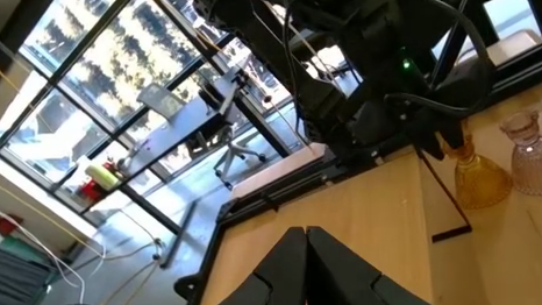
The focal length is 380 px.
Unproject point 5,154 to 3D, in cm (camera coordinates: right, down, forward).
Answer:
(-311.5, 2.2, 434.7)

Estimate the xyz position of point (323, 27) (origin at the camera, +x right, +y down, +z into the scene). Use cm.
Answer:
(5.9, -13.9, 43.2)

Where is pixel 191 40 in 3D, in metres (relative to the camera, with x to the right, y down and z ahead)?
(-0.739, -1.032, 3.543)

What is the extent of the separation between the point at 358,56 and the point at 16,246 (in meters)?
4.893

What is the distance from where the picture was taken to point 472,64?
0.401 metres

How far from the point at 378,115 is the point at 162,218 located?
129.06 inches

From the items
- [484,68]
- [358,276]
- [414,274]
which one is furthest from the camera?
[414,274]

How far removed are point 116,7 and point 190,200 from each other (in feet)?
6.292

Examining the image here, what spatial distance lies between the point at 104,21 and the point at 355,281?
3.997 meters

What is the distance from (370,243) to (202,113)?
2.017m

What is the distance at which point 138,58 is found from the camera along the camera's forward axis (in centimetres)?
370.4

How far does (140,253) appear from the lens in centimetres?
358.8

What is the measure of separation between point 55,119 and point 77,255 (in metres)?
1.789

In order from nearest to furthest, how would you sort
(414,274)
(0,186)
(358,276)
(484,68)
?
(358,276), (484,68), (414,274), (0,186)

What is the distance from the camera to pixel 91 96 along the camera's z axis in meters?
3.946

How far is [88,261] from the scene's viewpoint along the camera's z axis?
432.6cm

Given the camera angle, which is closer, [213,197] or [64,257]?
[213,197]

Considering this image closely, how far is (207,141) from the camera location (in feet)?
11.194

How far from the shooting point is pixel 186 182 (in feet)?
13.894

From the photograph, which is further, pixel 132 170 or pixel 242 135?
pixel 242 135

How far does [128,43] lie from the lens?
3.635 meters

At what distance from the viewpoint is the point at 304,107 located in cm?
65.2
